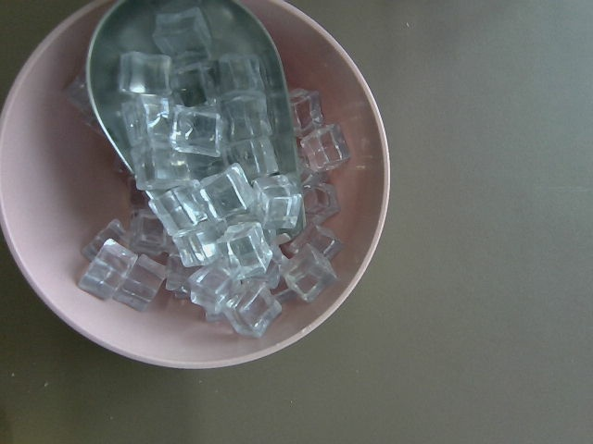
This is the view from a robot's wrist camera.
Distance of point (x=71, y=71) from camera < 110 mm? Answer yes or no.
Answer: no
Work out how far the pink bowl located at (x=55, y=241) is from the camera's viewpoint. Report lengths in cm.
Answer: 23.9
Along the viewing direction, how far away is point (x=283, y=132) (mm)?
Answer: 234
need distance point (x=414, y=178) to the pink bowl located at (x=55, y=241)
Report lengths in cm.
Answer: 24.5
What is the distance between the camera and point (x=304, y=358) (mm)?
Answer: 320
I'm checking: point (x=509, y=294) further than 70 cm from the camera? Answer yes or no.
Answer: no
